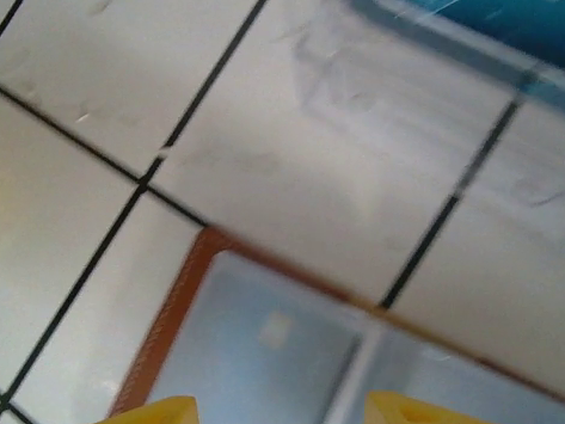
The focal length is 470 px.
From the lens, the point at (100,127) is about 19 cm away.
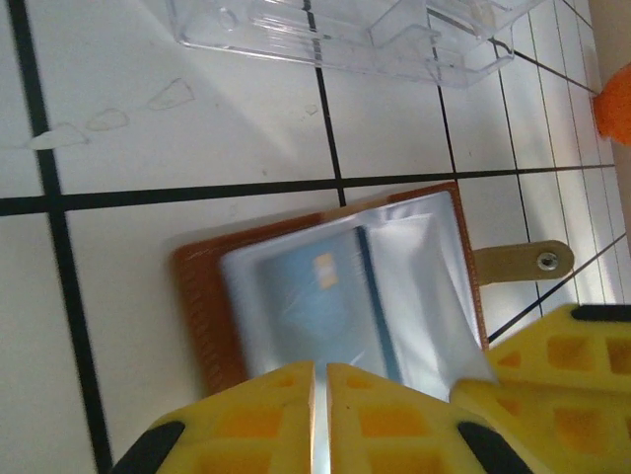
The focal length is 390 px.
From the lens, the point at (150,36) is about 11 cm away.
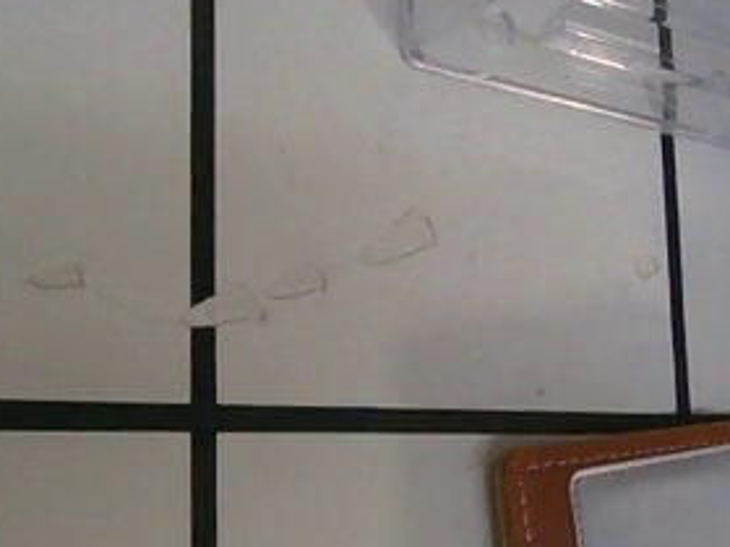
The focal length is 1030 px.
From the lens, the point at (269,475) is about 15 cm away.
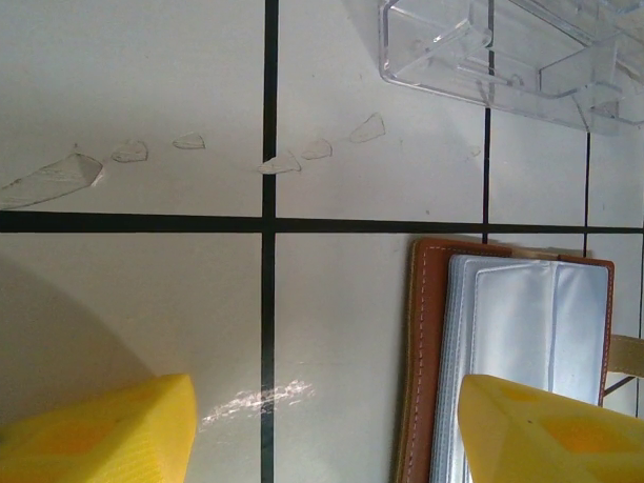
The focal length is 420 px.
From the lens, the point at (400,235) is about 14 cm away.
